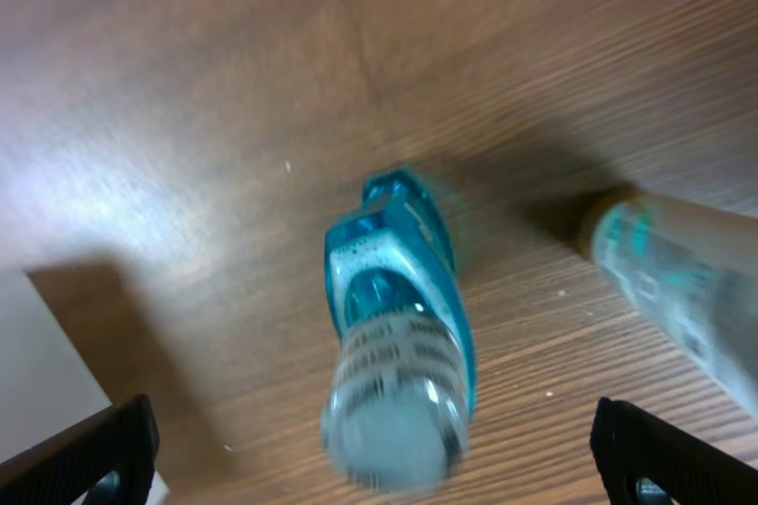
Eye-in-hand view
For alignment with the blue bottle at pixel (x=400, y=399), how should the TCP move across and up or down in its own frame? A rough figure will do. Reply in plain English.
Getting the TCP in line with the blue bottle at pixel (x=400, y=399) takes 3 mm right and 6 mm up.
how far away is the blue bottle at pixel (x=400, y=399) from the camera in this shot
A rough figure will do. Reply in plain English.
The blue bottle at pixel (x=400, y=399) lies at roughly 92 mm from the camera.
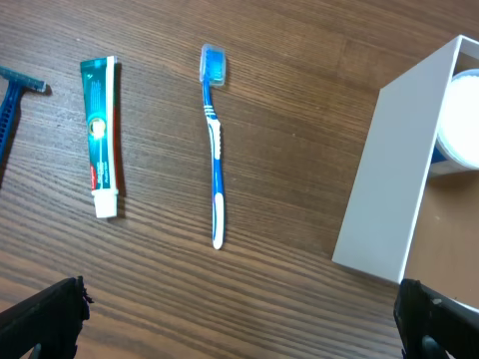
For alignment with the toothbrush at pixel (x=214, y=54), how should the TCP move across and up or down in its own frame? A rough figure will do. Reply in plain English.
Getting the TCP in line with the toothbrush at pixel (x=214, y=54) takes 25 mm left and 45 mm up.
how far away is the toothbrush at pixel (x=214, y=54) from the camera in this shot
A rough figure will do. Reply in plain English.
The toothbrush at pixel (x=214, y=54) lies at roughly 301 mm from the camera.
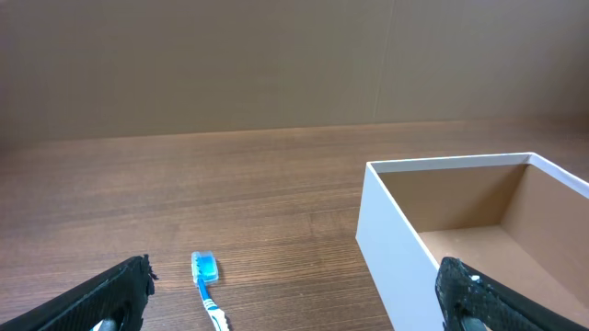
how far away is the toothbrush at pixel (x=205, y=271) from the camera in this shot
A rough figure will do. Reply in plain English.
The toothbrush at pixel (x=205, y=271) lies at roughly 289 mm from the camera.
